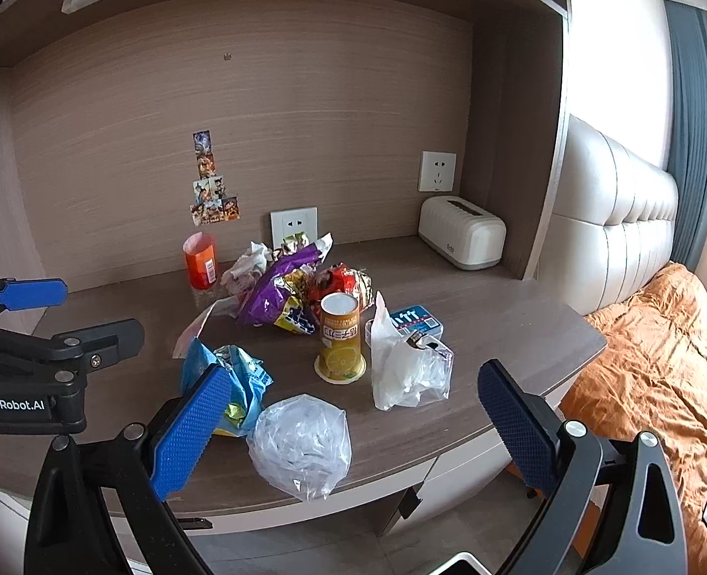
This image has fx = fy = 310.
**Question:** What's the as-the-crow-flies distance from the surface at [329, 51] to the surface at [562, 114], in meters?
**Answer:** ~0.395 m

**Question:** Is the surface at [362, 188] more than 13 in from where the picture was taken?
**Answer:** yes

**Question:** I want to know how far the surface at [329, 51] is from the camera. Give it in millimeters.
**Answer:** ~393 mm

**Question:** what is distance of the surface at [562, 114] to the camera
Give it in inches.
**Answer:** ~13.5 in

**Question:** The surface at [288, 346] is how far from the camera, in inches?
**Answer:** ~14.2 in

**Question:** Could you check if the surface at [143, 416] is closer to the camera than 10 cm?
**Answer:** no

